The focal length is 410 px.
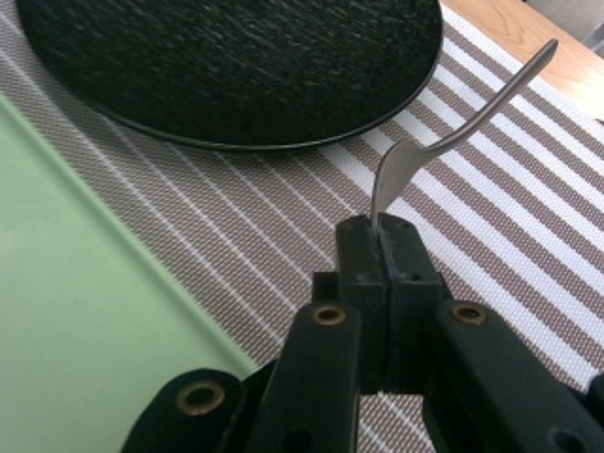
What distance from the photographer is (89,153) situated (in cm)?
18.2

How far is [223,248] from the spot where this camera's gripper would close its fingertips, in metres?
0.078

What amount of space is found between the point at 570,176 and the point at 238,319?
18.7 cm

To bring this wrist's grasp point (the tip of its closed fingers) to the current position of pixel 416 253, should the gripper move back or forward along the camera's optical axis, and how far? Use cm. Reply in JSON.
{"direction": "back", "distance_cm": 2.0}

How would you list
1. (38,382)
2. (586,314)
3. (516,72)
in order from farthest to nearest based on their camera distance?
(516,72) > (586,314) > (38,382)

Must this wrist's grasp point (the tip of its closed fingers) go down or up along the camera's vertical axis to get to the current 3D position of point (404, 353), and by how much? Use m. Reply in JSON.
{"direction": "down", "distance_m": 0.019}

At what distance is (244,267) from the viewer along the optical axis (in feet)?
0.553

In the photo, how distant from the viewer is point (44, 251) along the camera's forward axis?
0.523 ft

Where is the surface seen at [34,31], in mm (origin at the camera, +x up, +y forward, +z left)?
(86, 188, 116)

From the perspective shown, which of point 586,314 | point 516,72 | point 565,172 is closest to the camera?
point 586,314

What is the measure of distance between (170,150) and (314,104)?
0.224 feet

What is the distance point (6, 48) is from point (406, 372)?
228 mm

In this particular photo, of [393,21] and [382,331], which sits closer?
[382,331]

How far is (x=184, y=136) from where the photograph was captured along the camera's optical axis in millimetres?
171

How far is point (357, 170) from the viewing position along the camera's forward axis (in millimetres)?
195

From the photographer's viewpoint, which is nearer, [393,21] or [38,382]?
[38,382]

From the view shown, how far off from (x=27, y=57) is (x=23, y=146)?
54 mm

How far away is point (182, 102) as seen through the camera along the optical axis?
0.608 ft

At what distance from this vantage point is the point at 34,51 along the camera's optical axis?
18.3cm

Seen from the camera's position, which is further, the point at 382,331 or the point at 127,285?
the point at 127,285

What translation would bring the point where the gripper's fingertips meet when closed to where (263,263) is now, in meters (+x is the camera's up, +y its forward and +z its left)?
(-0.009, 0.059, 0.033)

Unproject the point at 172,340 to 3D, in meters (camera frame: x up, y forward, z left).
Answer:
(-0.041, 0.150, 0.045)

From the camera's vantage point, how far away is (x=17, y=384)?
140mm

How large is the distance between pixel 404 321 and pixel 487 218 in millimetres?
134

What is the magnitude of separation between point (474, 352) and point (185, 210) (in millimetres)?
140

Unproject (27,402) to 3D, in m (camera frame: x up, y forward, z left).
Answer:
(-0.057, 0.138, 0.088)

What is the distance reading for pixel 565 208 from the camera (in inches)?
7.86
